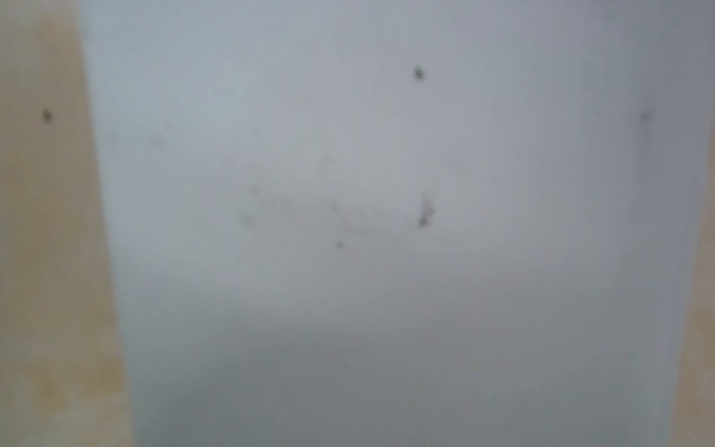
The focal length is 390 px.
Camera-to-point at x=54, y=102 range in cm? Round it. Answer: 9 centimetres
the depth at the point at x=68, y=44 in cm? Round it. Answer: 9 centimetres
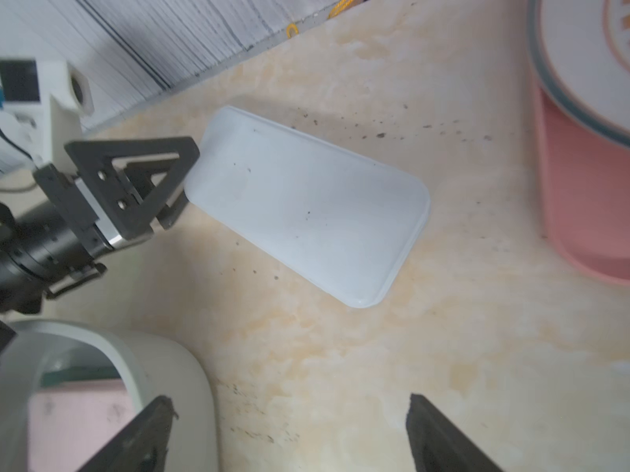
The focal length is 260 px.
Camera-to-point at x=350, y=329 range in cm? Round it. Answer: 20 centimetres
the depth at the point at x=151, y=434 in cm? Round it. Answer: 7 centimetres
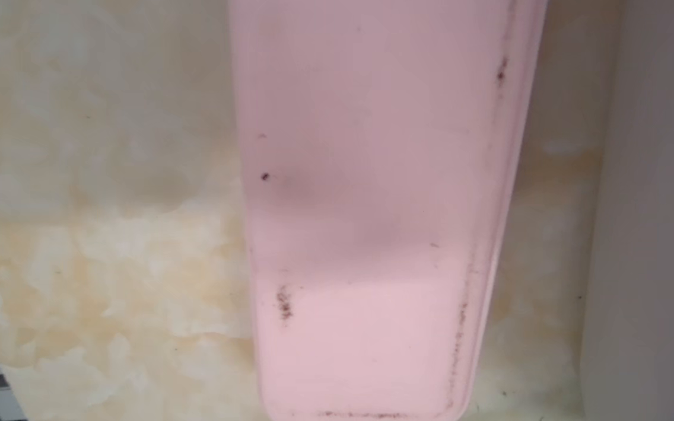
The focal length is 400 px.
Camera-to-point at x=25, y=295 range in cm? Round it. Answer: 17 centimetres
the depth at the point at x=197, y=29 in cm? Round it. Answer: 14 centimetres
